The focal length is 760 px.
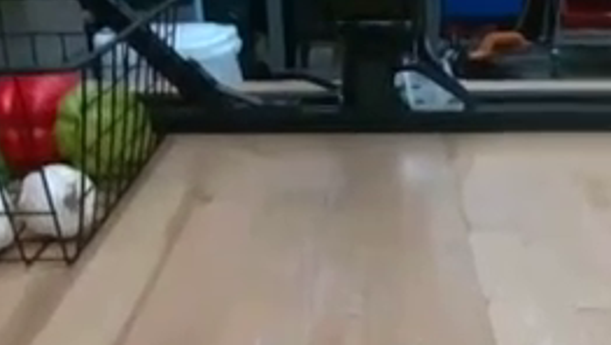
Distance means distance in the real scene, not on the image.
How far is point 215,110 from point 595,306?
1.344 feet

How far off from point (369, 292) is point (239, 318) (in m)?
0.075

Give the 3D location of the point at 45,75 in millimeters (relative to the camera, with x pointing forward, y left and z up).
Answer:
(598, 195, 71)

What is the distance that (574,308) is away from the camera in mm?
392

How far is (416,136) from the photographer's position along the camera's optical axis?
0.684m

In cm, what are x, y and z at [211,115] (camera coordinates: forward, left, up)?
(70.1, 8.4, 5.0)

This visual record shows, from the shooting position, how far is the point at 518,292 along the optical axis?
0.413 metres

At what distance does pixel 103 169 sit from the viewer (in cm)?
55.4

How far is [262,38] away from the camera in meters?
2.707

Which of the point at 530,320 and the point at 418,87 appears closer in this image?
the point at 530,320

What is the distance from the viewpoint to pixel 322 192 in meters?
0.563

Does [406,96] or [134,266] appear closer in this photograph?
[134,266]

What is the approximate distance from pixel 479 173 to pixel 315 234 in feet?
0.547

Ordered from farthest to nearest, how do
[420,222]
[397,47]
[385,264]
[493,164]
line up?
[397,47], [493,164], [420,222], [385,264]

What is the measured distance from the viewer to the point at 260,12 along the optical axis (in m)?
2.676

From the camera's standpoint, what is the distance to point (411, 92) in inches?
27.92

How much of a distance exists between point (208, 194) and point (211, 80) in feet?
0.576

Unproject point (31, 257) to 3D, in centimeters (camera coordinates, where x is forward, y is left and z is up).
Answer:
(47.8, 16.9, -5.4)

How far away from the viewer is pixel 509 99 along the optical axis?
722 mm

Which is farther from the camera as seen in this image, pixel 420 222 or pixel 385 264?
pixel 420 222

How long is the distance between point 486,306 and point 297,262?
0.120m

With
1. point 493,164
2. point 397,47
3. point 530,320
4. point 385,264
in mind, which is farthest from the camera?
point 397,47

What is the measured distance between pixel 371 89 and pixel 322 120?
5.2 cm
